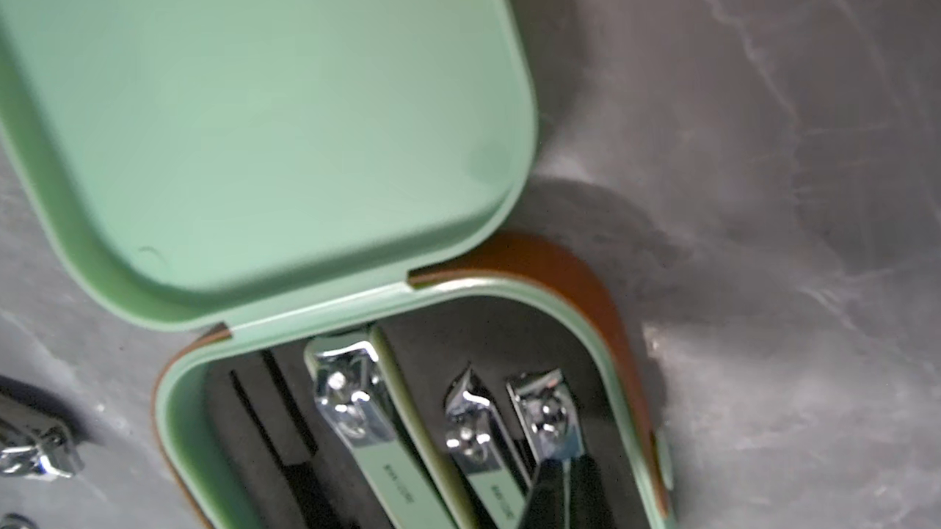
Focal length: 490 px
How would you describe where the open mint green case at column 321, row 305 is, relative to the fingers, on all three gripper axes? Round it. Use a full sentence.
I can touch the open mint green case at column 321, row 305 with my fingertips by moving 5 centimetres left, 3 centimetres up and 2 centimetres forward.
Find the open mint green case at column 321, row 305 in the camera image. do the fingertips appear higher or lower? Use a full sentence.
The fingertips are lower in the camera image.
